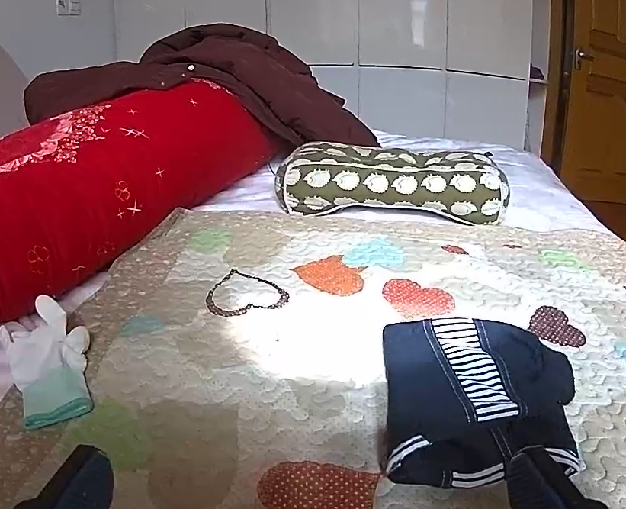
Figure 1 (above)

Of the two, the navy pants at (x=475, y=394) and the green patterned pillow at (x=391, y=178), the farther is the green patterned pillow.
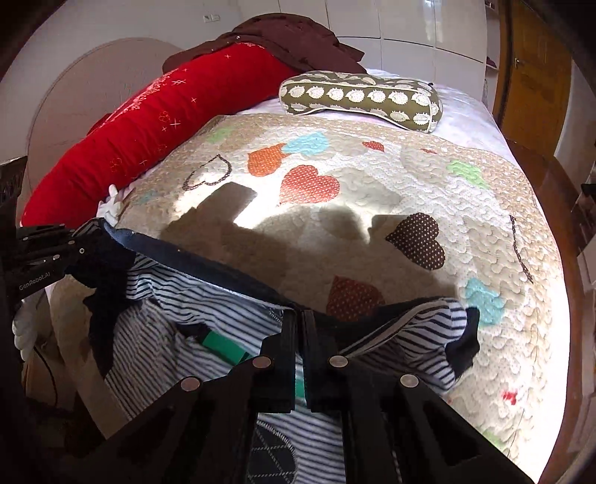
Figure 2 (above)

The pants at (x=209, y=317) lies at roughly 198 millimetres from the camera.
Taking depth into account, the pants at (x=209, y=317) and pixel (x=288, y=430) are 124 millimetres apart.
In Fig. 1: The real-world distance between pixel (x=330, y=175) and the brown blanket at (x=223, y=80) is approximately 355 millimetres.
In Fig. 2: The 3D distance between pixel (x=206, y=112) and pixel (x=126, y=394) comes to 656 millimetres.
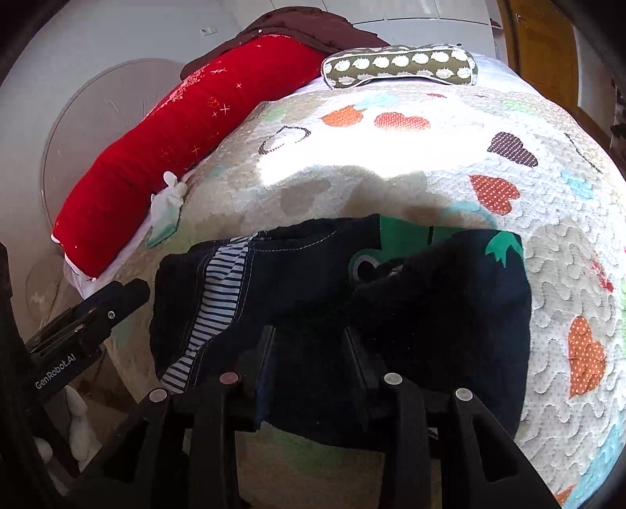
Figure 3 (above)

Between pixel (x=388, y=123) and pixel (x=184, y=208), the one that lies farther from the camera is pixel (x=184, y=208).
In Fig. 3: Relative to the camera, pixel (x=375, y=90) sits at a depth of 400 millimetres.
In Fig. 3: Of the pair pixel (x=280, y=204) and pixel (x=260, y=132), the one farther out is pixel (x=260, y=132).
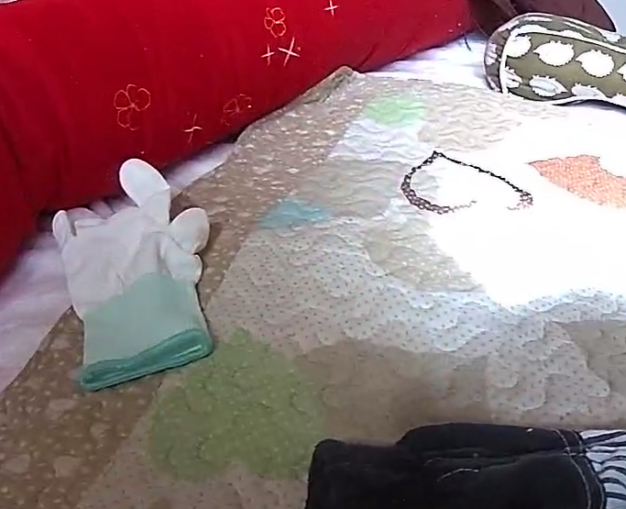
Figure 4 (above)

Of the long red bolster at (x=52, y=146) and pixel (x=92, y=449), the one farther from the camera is the long red bolster at (x=52, y=146).
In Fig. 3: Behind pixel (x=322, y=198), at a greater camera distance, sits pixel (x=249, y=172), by 98 millimetres.
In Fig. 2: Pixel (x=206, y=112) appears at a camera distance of 513 millimetres.
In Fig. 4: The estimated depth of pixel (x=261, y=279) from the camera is 329 millimetres.
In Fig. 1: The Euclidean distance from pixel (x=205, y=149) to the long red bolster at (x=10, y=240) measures 430 millimetres.
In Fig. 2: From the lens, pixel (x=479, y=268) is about 197 millimetres away.
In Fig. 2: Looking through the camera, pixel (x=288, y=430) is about 147 millimetres away.
